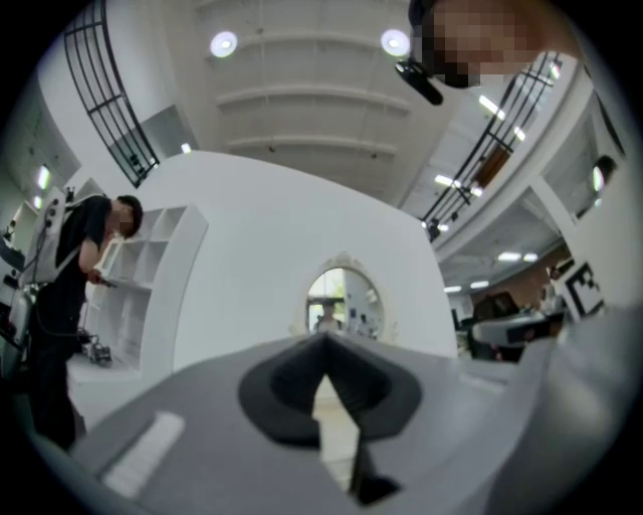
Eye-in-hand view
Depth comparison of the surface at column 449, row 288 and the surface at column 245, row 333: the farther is the surface at column 449, row 288.
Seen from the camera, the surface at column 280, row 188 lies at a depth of 132cm.
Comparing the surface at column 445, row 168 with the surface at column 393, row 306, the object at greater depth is the surface at column 445, row 168.
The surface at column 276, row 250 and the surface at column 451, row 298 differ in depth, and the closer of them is the surface at column 276, row 250.
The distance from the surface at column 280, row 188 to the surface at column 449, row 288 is 568cm.
